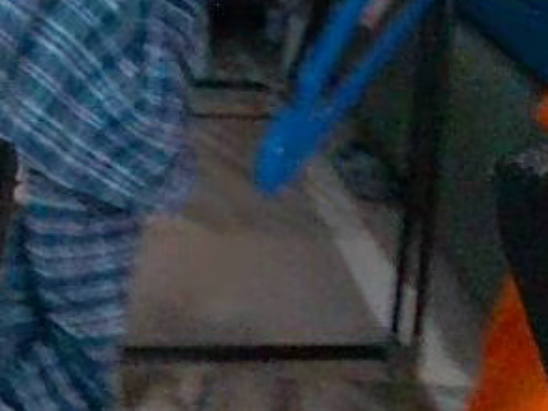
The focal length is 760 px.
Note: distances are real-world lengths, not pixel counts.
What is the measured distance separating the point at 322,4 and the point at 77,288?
1062 millimetres

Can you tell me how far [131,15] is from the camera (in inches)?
13.89

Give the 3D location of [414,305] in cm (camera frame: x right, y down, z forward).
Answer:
(17.7, 12.6, 100.6)

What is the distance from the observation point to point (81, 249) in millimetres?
399

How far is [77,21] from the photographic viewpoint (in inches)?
13.45

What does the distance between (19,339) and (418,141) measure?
0.645 meters

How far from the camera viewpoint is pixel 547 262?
96mm

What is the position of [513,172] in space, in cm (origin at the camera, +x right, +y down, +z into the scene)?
(3.1, -0.4, 10.3)

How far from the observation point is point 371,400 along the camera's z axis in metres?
0.977

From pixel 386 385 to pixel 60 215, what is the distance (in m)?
0.697

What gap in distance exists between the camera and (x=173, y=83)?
1.268ft

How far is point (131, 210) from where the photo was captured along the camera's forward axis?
406 millimetres

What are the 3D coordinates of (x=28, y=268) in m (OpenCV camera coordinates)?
(-0.132, 0.034, 0.400)

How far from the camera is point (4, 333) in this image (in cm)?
40.4

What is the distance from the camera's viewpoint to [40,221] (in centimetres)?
38.5
